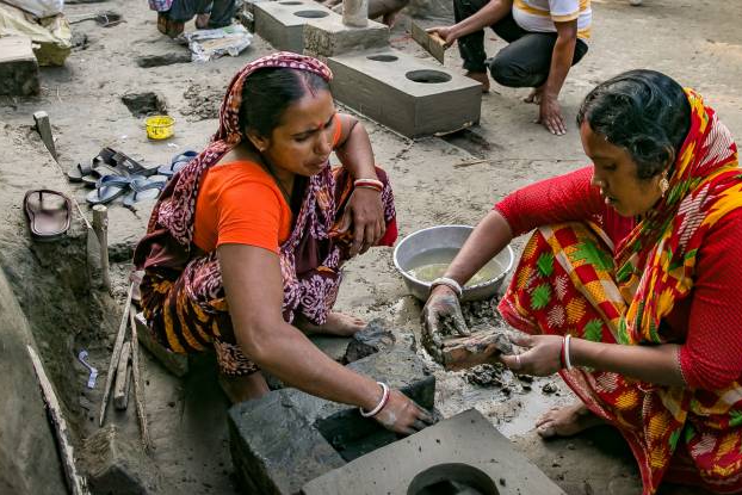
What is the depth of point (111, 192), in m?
3.984
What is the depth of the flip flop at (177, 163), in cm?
427.7
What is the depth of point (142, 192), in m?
4.020
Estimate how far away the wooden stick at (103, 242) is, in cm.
299.7
